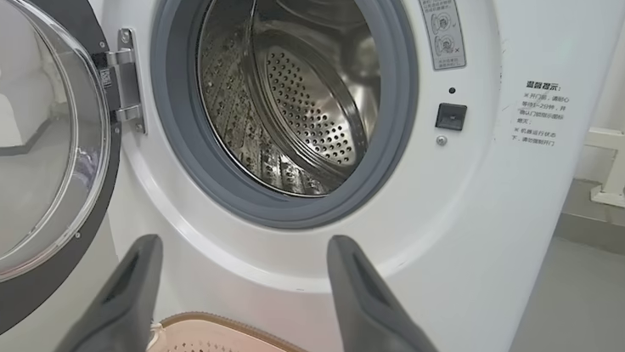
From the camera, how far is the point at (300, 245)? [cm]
51.4
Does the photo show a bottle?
no
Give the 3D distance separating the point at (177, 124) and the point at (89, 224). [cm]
18.2
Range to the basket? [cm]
58.1
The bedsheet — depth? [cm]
not in frame
